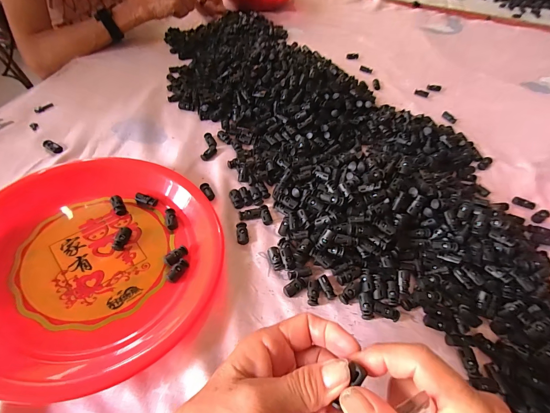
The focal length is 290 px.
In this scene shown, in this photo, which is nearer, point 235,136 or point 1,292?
point 1,292

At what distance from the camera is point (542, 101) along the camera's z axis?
60.5cm

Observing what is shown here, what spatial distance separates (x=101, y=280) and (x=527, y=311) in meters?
0.453

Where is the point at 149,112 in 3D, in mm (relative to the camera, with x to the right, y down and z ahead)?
(-209, -156, 476)

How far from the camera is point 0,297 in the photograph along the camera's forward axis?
276mm

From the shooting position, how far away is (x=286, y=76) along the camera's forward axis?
482mm

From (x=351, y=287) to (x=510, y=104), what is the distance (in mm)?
531

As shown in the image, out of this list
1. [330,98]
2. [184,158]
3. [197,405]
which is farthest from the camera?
[330,98]

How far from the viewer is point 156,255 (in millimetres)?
334

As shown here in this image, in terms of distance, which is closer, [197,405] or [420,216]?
[197,405]

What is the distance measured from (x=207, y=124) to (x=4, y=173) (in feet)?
0.925

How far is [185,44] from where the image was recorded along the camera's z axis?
1.950 feet

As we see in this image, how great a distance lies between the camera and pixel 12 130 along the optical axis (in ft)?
1.379

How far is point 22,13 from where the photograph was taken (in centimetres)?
51.7

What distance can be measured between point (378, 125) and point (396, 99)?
122mm

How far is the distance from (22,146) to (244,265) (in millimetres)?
360

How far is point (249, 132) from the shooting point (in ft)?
1.526

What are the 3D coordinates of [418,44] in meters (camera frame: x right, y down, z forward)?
(0.346, -0.392, 0.705)

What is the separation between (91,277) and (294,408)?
24.7 cm

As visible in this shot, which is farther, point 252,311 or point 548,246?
point 548,246

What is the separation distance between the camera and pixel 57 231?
12.75 inches

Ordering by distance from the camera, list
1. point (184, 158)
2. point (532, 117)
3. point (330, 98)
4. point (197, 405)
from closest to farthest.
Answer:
1. point (197, 405)
2. point (184, 158)
3. point (330, 98)
4. point (532, 117)

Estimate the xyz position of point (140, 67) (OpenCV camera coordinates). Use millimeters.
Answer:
(-259, -268, 549)
